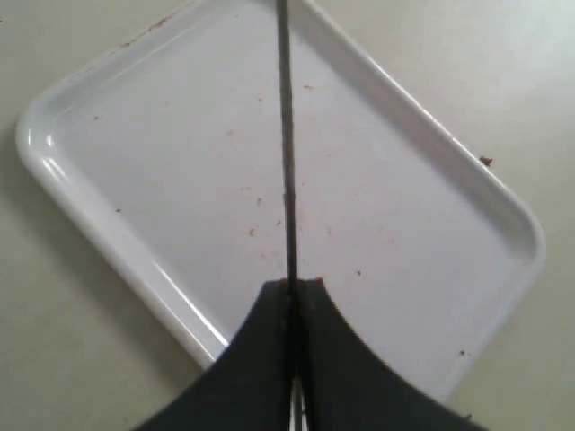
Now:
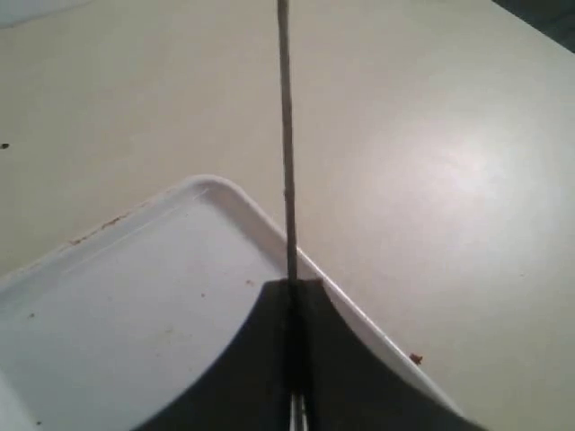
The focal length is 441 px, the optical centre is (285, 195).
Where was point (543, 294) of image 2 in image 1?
out of view
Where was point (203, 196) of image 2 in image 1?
out of view
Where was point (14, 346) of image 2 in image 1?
[85, 145]
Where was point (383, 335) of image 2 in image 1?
[451, 137]
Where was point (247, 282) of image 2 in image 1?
[305, 87]
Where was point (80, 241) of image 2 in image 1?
[129, 43]
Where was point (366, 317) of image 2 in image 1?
[433, 120]
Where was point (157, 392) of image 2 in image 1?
[223, 187]
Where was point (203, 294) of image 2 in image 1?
[260, 99]
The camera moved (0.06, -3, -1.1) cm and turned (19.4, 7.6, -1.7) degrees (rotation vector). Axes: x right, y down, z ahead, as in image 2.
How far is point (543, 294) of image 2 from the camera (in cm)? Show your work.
Match in image 1: out of view, so can't triangulate
Depth by eye: about 36.8 cm
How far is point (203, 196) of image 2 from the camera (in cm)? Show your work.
Match in image 1: out of view, so can't triangulate
Depth by eye: about 32.4 cm
